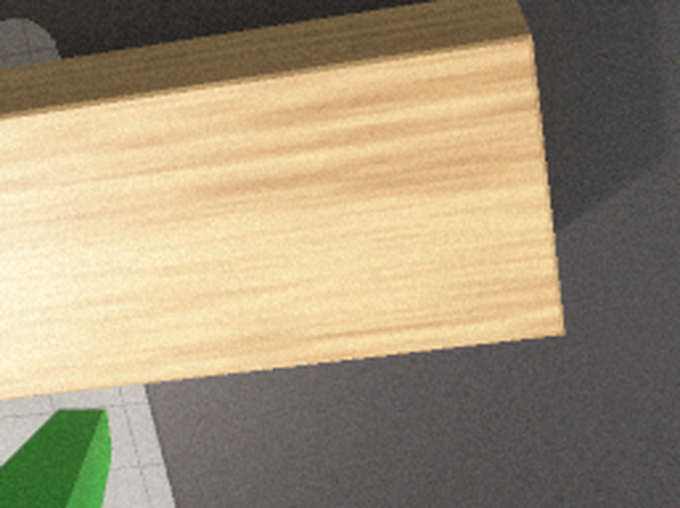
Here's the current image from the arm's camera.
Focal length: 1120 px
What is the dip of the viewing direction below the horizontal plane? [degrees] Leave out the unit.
66
